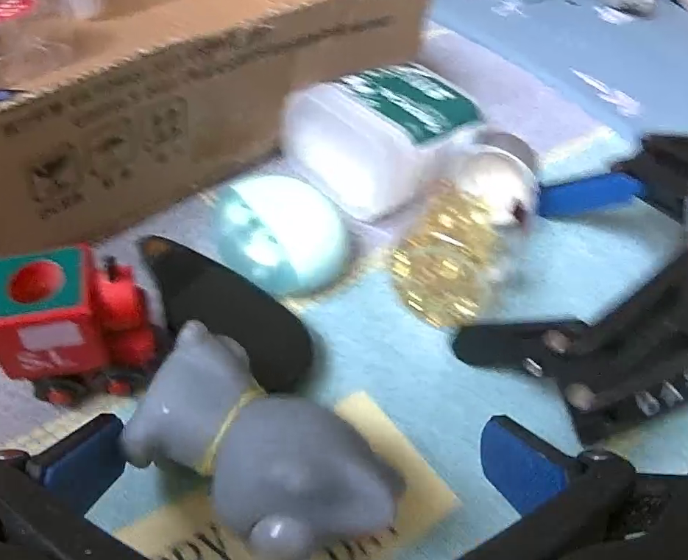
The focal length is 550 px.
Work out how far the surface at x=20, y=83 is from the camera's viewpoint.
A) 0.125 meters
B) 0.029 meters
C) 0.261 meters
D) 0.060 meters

C) 0.261 meters

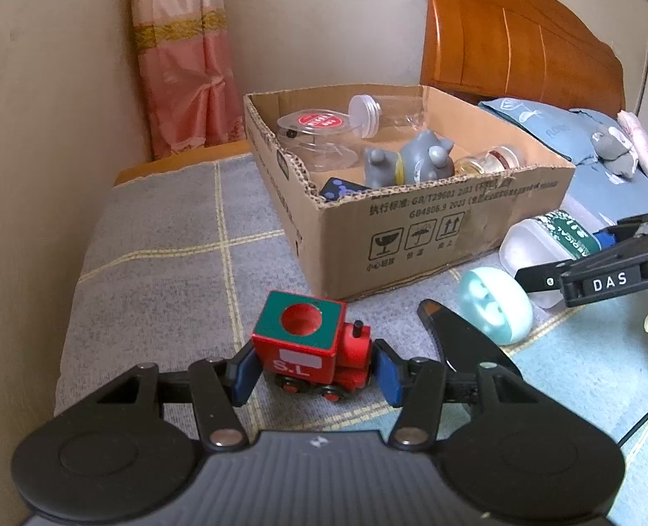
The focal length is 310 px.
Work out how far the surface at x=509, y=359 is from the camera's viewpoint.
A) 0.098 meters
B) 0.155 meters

B) 0.155 meters

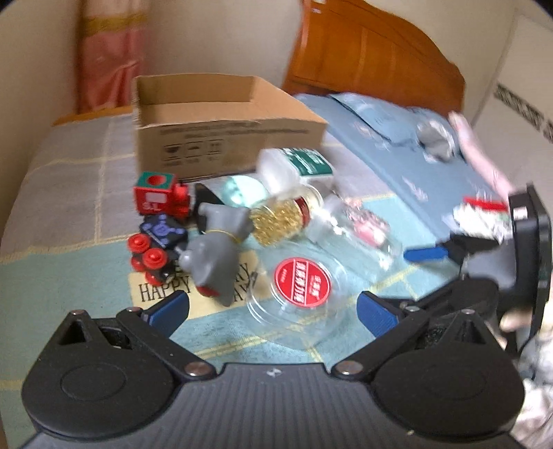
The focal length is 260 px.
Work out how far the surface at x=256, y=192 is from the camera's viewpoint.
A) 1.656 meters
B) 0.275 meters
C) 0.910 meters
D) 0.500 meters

B) 0.275 meters

